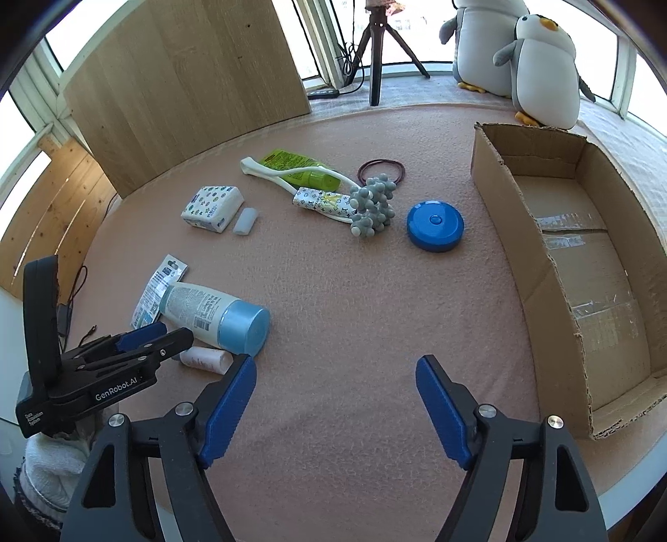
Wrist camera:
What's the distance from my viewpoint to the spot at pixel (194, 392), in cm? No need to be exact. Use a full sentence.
The z-distance from the camera to the spot at pixel (194, 392) is 19 cm.
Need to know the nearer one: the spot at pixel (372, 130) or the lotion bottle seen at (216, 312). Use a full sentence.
Comparing the spot at pixel (372, 130) and the lotion bottle seen at (216, 312), the smaller distance from the camera belongs to the lotion bottle seen at (216, 312).
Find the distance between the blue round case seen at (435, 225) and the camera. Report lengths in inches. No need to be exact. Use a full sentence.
Along the camera's viewing axis, the blue round case seen at (435, 225) is 8 in out.
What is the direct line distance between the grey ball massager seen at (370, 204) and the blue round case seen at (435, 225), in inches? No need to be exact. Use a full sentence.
The estimated distance from the blue round case seen at (435, 225) to the grey ball massager seen at (370, 204) is 2 in.
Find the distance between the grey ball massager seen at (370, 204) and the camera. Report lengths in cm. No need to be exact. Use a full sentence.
Seen from the camera, the grey ball massager seen at (370, 204) lies at a depth of 18 cm.
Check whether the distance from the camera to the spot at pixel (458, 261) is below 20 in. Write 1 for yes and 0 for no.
1
